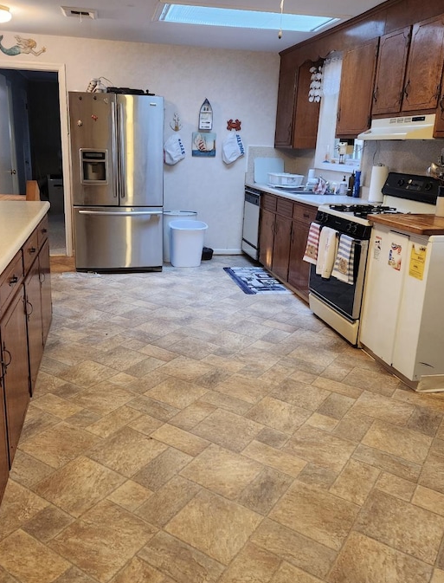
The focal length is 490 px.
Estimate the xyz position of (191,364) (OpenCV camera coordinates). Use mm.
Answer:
(-196, 466, 3129)

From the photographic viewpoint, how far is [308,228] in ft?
13.9

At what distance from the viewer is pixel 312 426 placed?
2.50 metres

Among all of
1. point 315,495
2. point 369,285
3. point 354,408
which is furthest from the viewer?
point 369,285

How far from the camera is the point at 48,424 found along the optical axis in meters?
2.39

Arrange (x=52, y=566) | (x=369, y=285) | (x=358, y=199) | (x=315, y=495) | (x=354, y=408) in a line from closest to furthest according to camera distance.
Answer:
(x=52, y=566)
(x=315, y=495)
(x=354, y=408)
(x=369, y=285)
(x=358, y=199)

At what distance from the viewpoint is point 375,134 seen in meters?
3.67

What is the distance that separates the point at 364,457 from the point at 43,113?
346 inches

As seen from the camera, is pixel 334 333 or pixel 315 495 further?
pixel 334 333

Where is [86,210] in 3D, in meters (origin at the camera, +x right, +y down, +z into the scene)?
(-1.38, -0.83, 4.92)

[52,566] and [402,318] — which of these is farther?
[402,318]

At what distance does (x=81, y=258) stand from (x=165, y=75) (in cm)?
226

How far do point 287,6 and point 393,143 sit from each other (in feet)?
4.46

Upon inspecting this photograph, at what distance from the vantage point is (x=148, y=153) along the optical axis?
4.89 m

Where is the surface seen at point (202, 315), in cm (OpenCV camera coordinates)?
(-17, 20, 401)

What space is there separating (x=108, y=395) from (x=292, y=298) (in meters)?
2.32

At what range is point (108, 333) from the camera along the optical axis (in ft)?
11.6

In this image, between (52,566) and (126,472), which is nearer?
(52,566)

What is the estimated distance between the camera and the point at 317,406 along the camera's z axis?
2693 mm

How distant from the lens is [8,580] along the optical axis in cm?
153

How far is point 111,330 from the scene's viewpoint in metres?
3.61

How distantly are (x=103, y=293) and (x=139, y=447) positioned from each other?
245 centimetres

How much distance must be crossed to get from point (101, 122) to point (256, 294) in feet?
7.45
